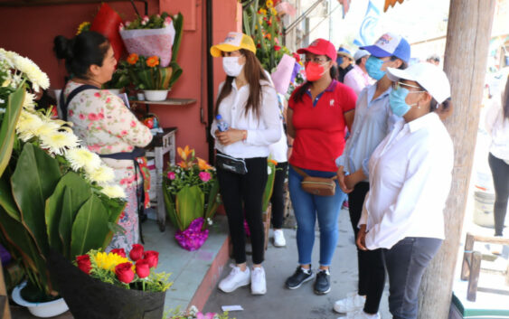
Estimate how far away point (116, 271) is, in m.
0.921
